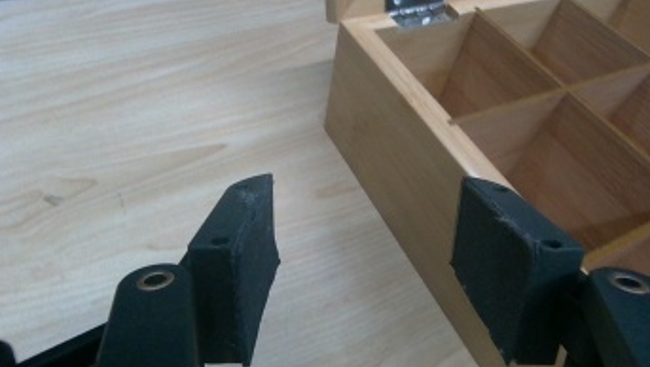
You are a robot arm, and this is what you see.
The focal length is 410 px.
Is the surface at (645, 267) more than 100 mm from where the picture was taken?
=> yes
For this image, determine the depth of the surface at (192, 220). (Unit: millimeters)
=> 211 mm
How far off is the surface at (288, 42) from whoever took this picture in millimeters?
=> 313 mm
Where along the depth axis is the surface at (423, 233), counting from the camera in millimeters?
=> 190 mm
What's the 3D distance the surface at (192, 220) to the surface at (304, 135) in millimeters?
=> 86 mm
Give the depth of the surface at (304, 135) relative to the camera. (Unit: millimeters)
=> 256 mm
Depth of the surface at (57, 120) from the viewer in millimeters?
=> 242 mm
